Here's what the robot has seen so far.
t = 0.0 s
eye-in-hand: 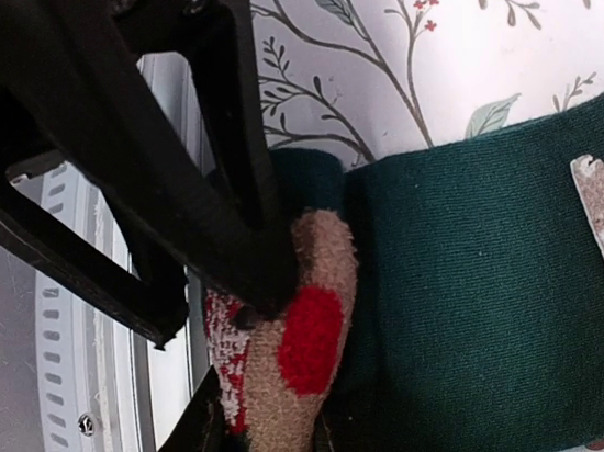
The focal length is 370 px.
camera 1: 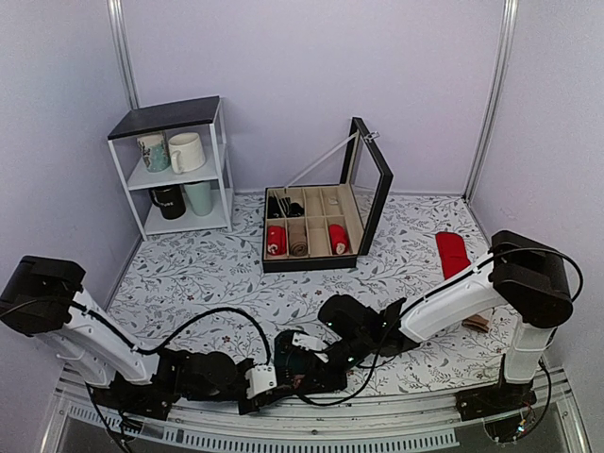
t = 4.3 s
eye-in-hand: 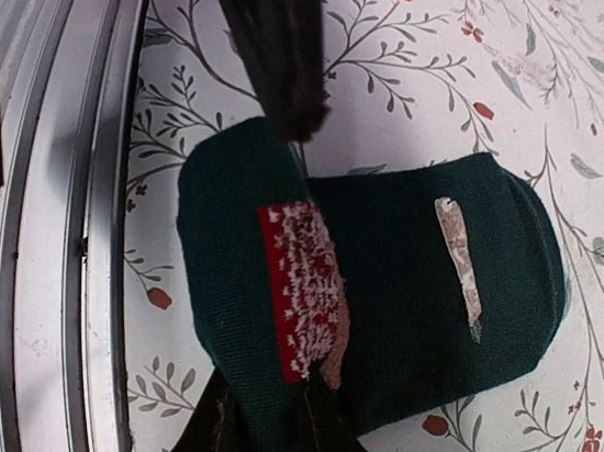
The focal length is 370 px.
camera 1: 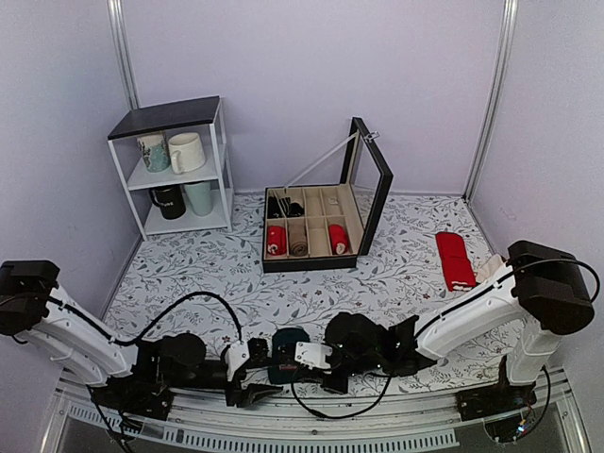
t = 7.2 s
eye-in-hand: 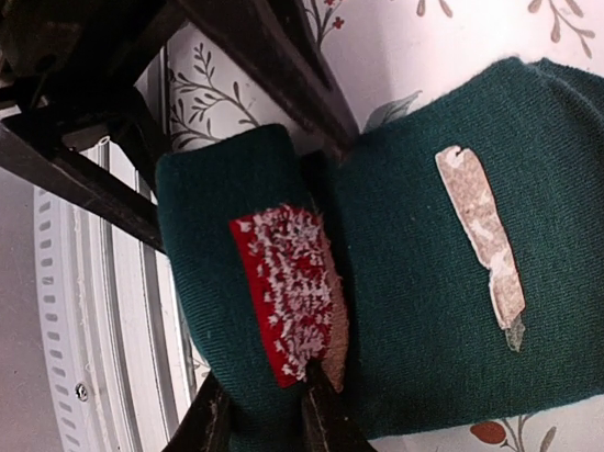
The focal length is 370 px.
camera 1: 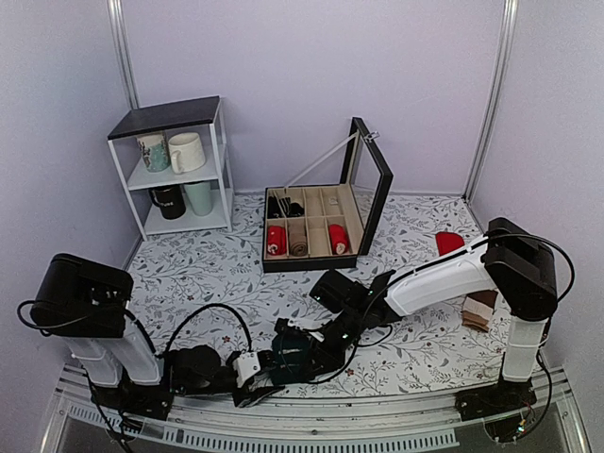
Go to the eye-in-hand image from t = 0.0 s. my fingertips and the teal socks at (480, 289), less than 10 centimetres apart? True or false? true
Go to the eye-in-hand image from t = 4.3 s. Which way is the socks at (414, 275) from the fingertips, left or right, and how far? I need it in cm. 4.9 right
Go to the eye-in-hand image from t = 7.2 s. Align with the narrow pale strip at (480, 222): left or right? right
